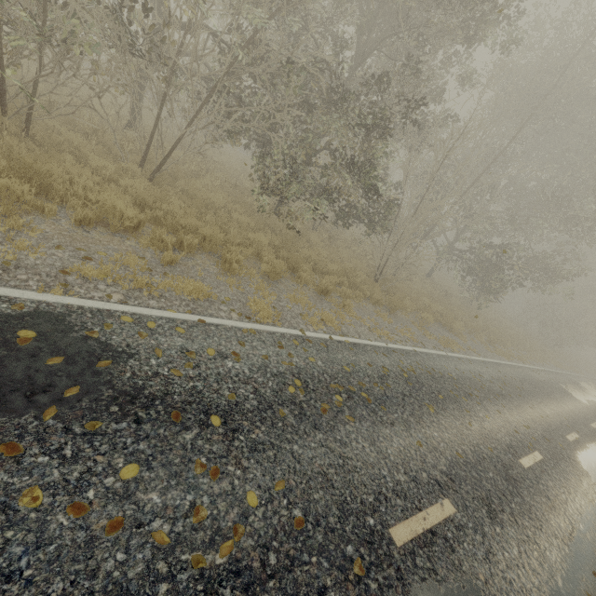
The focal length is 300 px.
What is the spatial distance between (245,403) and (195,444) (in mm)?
896

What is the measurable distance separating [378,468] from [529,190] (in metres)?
23.7

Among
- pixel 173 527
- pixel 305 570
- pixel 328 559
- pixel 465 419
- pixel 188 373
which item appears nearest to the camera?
pixel 173 527

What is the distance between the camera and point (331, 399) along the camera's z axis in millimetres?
4855

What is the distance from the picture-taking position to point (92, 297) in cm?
425

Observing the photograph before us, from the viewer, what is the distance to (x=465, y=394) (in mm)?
8109

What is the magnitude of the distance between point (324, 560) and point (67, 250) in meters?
5.51

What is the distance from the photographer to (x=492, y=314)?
84.7 feet

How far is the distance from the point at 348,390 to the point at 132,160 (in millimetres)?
9690

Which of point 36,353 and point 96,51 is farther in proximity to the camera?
point 96,51

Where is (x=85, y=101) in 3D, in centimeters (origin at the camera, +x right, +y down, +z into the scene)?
(-517, -476, 724)

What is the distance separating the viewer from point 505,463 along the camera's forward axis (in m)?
6.11

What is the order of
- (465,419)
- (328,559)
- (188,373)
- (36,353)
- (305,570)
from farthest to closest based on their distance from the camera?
1. (465,419)
2. (188,373)
3. (36,353)
4. (328,559)
5. (305,570)

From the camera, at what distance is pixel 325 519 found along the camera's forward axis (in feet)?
10.3

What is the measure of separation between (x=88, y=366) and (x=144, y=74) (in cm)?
917

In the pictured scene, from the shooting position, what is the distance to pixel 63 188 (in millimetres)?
5887

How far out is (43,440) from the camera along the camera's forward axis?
2.44 metres

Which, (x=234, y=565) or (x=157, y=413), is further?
(x=157, y=413)

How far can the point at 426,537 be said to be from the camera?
3.61 m

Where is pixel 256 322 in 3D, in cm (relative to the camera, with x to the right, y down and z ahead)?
(-83, 49, 595)

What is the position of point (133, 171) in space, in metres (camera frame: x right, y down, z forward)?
(-4.88, -3.75, 8.85)

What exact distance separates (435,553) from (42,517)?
3959 millimetres

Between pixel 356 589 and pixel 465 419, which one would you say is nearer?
pixel 356 589
